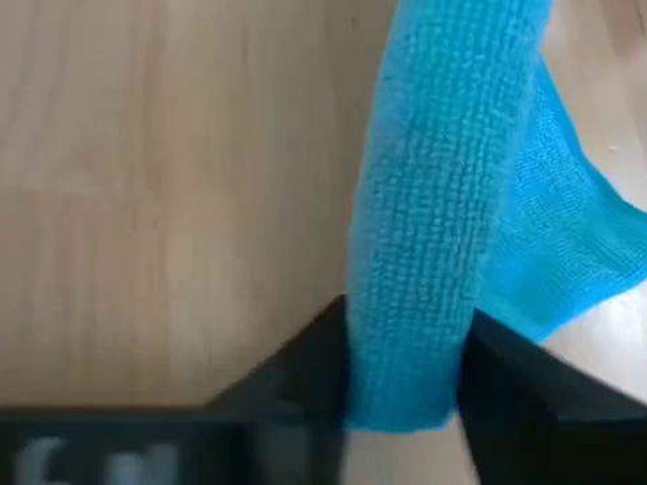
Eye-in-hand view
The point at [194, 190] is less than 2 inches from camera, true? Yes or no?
no
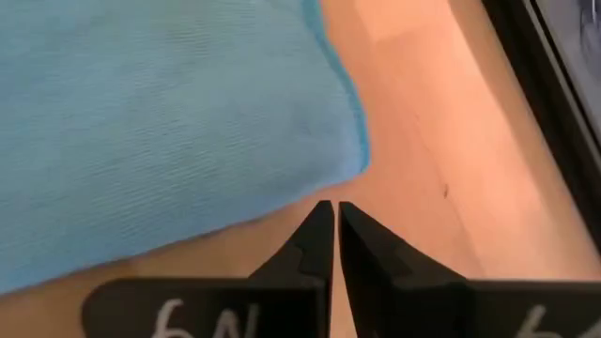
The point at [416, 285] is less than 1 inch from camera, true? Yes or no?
no
